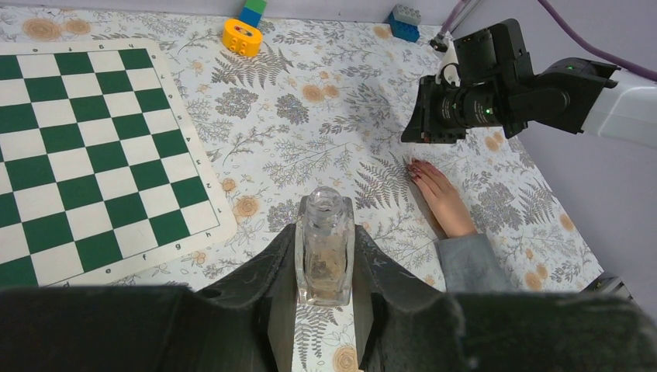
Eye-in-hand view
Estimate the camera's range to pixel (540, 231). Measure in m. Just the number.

0.680

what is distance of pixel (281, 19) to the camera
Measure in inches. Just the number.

25.5

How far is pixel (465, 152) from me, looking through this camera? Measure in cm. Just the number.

69.1

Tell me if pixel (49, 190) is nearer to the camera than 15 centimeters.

No.

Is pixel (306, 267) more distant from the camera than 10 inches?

No.

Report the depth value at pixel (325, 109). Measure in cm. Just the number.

58.7

